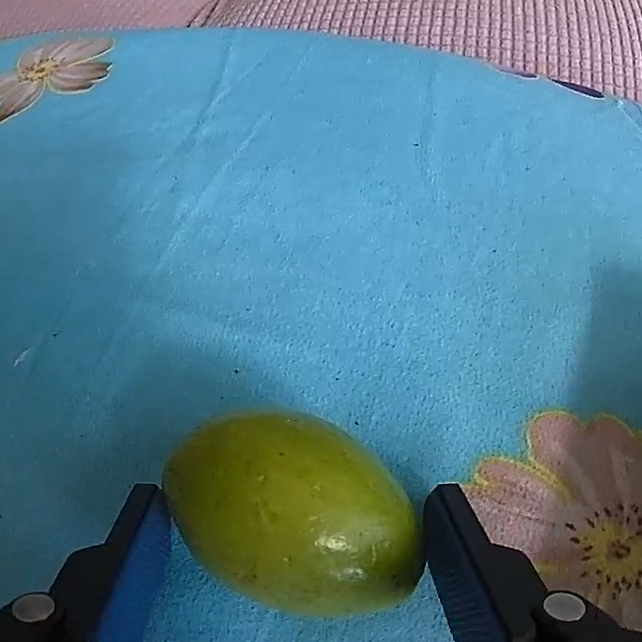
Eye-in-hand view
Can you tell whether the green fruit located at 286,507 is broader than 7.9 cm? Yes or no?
No.
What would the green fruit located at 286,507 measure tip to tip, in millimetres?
53 mm.
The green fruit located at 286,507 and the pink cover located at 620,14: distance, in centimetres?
36.1 cm.
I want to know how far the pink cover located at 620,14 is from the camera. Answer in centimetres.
27.2 cm.
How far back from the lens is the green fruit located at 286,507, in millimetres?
97 mm.
